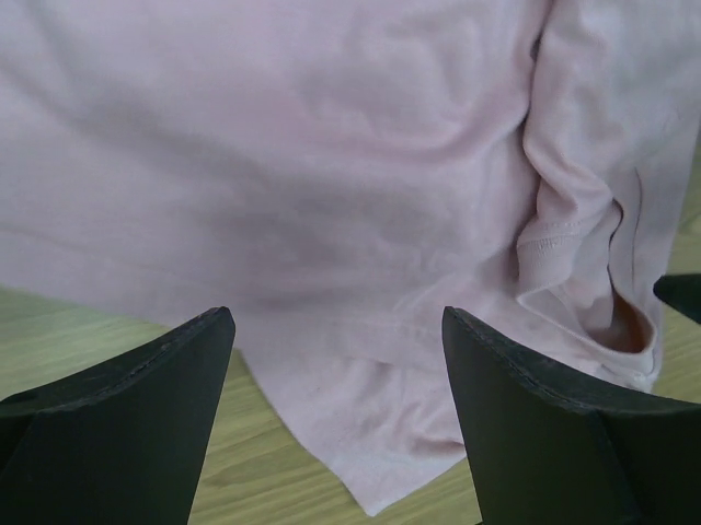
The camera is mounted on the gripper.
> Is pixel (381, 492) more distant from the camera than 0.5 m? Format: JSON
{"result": false}
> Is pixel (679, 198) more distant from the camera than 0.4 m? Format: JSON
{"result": false}
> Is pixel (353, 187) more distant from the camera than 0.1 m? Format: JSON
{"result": true}
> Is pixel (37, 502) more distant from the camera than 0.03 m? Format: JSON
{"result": true}
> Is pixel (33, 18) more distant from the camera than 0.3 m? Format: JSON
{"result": false}
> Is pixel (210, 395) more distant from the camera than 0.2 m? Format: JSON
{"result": false}
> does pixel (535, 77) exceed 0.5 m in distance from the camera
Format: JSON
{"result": false}
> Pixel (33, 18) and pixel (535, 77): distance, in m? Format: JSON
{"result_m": 0.198}
